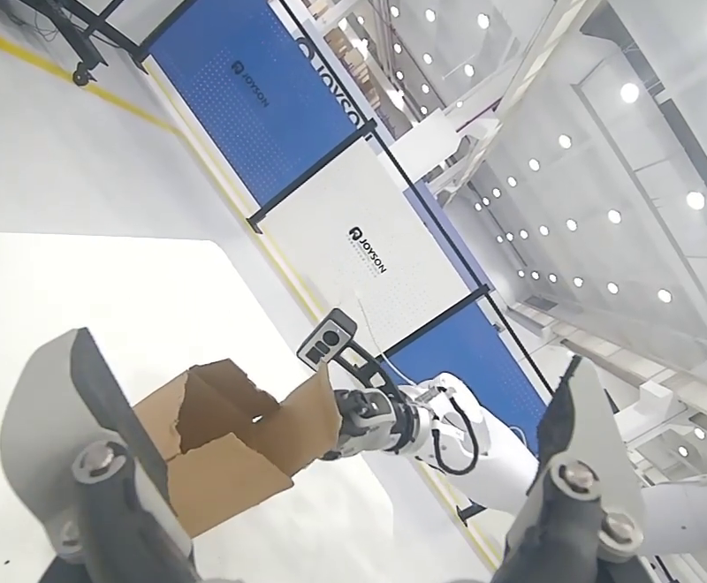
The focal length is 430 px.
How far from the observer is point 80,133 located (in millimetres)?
1889

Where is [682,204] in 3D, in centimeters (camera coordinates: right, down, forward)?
(352.2, -93.9, 454.0)

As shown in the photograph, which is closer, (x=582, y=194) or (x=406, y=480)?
(x=406, y=480)

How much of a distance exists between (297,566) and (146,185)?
6.999ft

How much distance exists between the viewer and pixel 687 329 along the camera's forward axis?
549.3 cm

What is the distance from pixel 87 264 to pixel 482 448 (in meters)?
0.44

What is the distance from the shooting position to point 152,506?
0.229ft

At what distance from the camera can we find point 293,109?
313.3 centimetres

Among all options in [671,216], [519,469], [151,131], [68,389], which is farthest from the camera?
[671,216]

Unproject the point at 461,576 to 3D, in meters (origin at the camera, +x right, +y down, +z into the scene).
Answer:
(0.673, 1.751, 2.405)

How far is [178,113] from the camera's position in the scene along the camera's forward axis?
10.998 ft

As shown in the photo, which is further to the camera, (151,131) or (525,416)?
(525,416)

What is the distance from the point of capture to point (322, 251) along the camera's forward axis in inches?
125.02

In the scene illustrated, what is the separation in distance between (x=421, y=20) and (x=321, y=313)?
4.54m

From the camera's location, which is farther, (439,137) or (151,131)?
(439,137)

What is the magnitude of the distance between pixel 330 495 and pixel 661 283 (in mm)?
6257

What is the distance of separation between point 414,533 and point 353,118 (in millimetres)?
2735

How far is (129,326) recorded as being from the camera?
42.1 cm

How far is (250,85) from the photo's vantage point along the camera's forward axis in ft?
10.40

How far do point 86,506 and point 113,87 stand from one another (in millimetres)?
3126

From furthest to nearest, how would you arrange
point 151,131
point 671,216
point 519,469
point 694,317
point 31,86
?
point 694,317 → point 671,216 → point 151,131 → point 31,86 → point 519,469

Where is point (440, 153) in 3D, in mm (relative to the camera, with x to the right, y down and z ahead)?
(977, -1544, 4932)

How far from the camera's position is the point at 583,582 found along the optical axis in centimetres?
6.4
